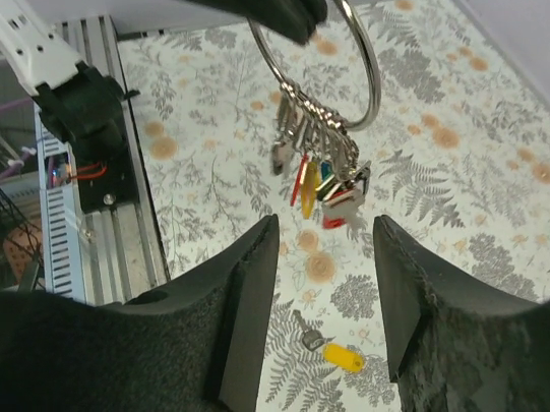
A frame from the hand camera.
Prompt: How far to go forward till I'm level with the yellow-headed key near (338,355)? Tell me briefly.
Response: Around 5.2 cm forward.

Prompt: Is the yellow-headed key near (338,355) left or right of the gripper, and by how much? Tell me briefly.
Response: Roughly 1.1 cm right for the yellow-headed key near (338,355).

